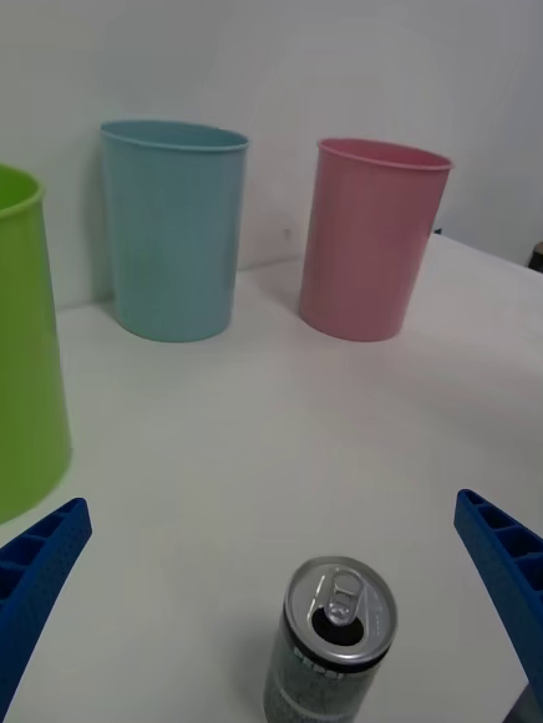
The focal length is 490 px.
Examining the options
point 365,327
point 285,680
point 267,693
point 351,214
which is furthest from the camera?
point 365,327

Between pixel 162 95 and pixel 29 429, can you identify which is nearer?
pixel 29 429

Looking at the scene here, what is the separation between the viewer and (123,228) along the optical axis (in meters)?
0.535

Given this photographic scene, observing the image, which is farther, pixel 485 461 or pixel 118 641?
pixel 485 461

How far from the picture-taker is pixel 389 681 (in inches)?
11.47

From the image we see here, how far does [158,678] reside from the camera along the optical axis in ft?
0.918

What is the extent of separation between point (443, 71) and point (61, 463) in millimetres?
903

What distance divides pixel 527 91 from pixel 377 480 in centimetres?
105.7

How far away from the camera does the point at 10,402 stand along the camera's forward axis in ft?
1.059

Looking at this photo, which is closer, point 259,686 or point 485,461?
point 259,686

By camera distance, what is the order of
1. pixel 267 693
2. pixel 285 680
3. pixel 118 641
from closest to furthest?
pixel 285 680, pixel 267 693, pixel 118 641

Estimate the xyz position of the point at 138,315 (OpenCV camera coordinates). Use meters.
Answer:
(-0.159, -0.055, 0.589)

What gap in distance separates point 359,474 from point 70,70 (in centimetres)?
50.8

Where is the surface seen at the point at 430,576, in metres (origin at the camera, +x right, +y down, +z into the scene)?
(0.117, 0.159, 0.355)

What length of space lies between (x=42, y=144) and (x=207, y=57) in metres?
0.226

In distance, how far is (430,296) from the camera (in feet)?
2.636

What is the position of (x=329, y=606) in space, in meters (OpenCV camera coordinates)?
(0.027, 0.114, 0.224)

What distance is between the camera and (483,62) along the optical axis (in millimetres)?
930

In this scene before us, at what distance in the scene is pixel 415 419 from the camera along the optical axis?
51.5cm

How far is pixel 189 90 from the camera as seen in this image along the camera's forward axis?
1.991 feet

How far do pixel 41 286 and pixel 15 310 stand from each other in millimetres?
28

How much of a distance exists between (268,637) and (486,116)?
109.3cm

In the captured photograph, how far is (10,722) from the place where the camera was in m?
0.257
